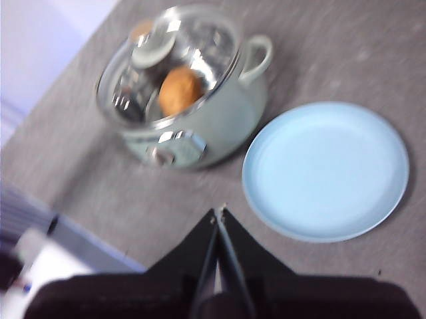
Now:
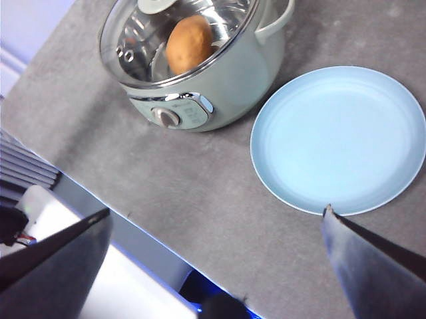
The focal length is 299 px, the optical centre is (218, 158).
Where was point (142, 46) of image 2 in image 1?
[137, 95]
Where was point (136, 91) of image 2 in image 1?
[131, 133]
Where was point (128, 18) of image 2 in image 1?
[123, 71]
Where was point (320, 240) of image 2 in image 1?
[316, 268]
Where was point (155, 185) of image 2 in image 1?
[151, 224]
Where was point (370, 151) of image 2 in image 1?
[355, 178]
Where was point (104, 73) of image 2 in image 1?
[100, 120]
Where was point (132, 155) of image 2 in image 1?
[127, 196]
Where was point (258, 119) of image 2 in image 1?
[248, 153]
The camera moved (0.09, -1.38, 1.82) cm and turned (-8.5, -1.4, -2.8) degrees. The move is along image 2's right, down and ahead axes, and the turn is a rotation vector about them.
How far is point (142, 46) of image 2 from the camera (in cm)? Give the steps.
In image 1: (137, 95)
Lens distortion: small
Corrected for the turn = (137, 95) rotated by (8.5, 1.4, 2.8) degrees = (146, 43)
Parallax in x = 146 - 142 = 4 px, too small to triangulate
Estimated depth ≈ 46.0 cm
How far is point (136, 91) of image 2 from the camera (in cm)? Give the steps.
In image 1: (131, 133)
Lens distortion: small
Corrected for the turn = (131, 133) rotated by (8.5, 1.4, 2.8) degrees = (139, 84)
Parallax in y = 84 - 91 = -7 px, too small to triangulate
Estimated depth ≈ 38.1 cm
